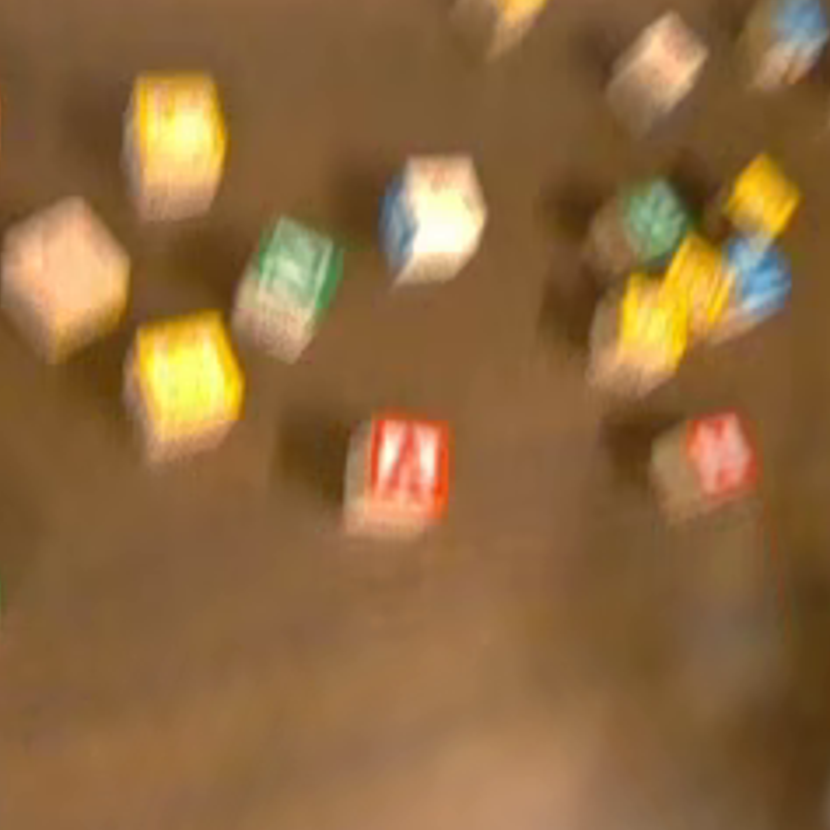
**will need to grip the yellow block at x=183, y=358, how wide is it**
Something like 33 mm.

